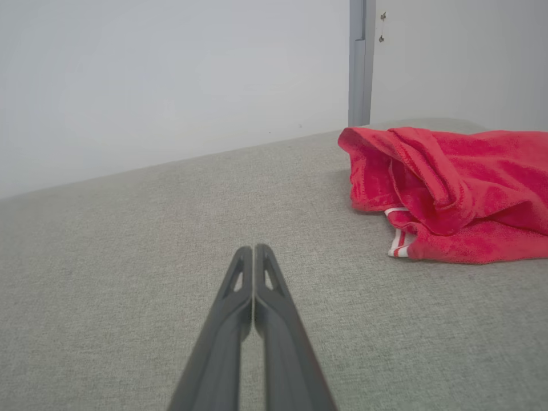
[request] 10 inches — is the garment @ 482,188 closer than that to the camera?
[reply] yes
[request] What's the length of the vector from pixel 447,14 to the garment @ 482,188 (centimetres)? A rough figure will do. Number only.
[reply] 56
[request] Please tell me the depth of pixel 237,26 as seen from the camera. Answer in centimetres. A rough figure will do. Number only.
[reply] 49
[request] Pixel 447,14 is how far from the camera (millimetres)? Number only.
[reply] 575
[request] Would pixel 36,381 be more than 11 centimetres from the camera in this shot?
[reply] yes
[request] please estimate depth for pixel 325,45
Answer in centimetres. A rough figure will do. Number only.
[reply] 54
